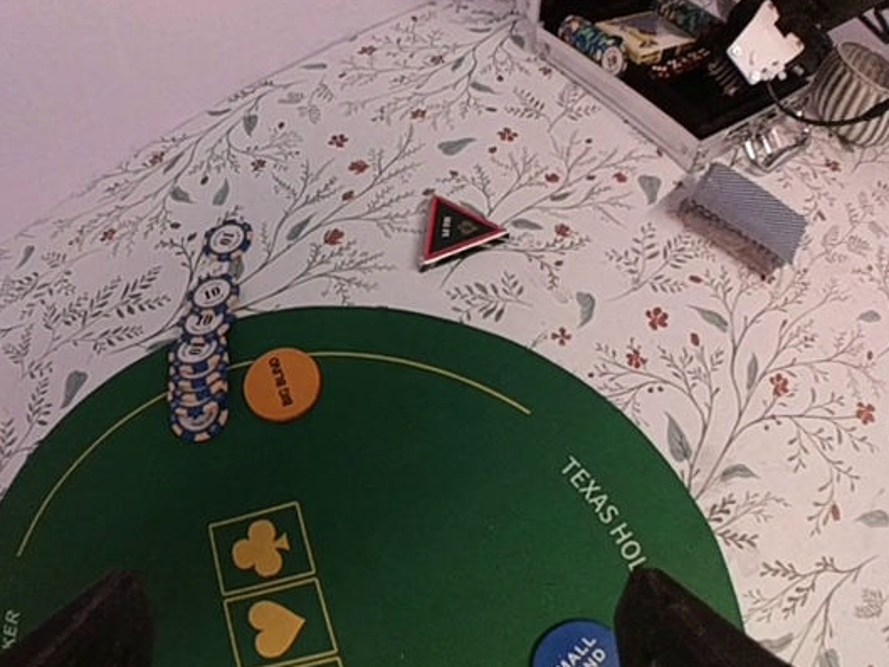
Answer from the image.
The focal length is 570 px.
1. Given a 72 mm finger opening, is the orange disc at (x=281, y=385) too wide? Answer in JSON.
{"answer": false}
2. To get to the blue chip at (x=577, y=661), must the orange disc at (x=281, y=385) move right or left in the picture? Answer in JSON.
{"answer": "right"}
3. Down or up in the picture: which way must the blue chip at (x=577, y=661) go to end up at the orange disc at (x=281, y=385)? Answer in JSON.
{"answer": "up"}
